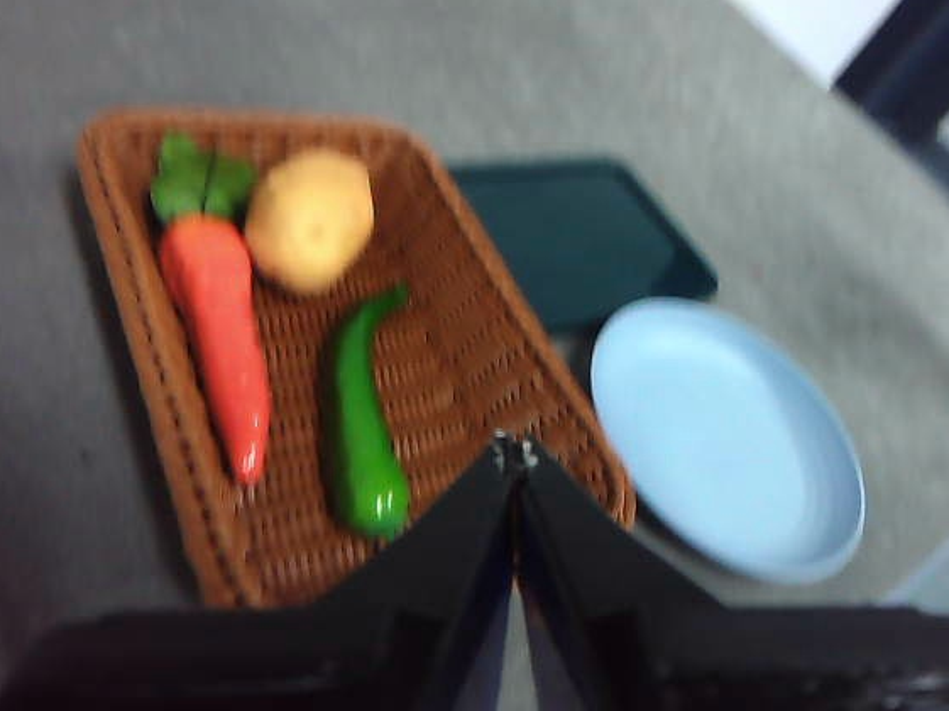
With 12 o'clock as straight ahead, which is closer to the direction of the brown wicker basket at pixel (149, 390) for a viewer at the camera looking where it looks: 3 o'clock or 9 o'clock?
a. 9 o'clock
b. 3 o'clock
a.
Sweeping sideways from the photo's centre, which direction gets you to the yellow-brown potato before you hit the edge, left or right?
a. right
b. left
b.
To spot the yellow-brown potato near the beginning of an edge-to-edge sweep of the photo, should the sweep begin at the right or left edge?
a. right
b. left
b.
